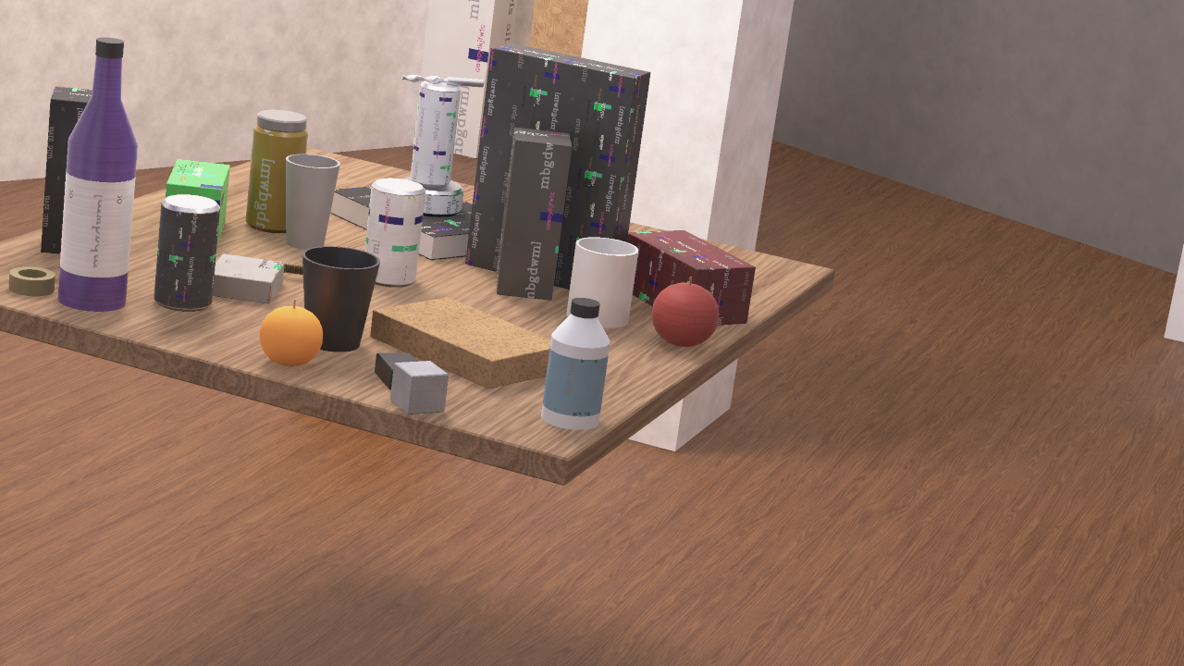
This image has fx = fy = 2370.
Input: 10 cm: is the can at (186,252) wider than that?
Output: no
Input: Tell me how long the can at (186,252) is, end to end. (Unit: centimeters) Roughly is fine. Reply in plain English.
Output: close to 13 cm
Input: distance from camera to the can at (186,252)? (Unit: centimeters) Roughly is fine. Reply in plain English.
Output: 267 cm, roughly.
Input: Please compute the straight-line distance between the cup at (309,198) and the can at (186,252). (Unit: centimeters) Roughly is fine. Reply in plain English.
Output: It's about 33 cm.
